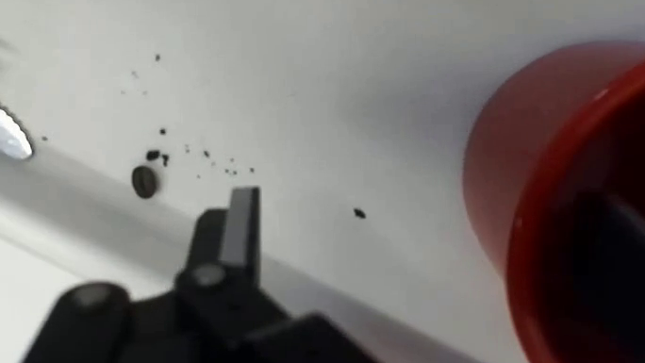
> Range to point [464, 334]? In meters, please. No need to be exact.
0.23 m
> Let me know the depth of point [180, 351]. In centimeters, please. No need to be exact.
11 cm
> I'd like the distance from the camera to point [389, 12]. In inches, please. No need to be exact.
8 in
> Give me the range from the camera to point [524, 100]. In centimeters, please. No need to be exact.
18 cm
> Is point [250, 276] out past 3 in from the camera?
Yes
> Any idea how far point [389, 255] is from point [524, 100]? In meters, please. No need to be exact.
0.07 m
